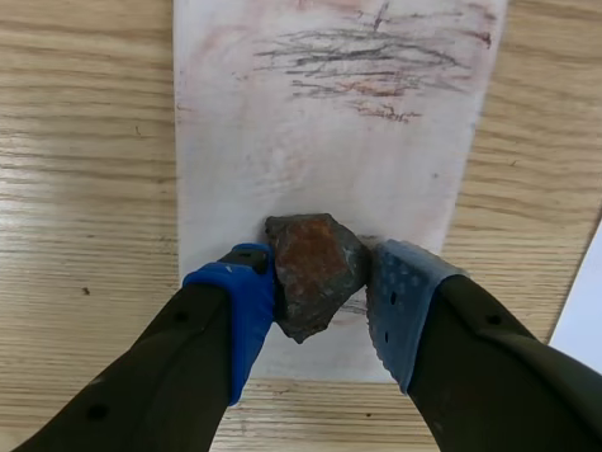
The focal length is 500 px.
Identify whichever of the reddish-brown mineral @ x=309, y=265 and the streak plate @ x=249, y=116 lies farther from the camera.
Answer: the reddish-brown mineral
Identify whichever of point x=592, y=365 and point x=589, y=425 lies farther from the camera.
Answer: point x=592, y=365
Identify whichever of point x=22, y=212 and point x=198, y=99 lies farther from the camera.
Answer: point x=22, y=212
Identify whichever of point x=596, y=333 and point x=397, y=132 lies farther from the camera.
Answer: point x=596, y=333
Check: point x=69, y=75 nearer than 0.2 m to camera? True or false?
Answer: true
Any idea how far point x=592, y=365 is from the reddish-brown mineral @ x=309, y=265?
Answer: 0.100 m
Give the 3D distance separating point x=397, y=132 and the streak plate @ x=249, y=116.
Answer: 0.031 m
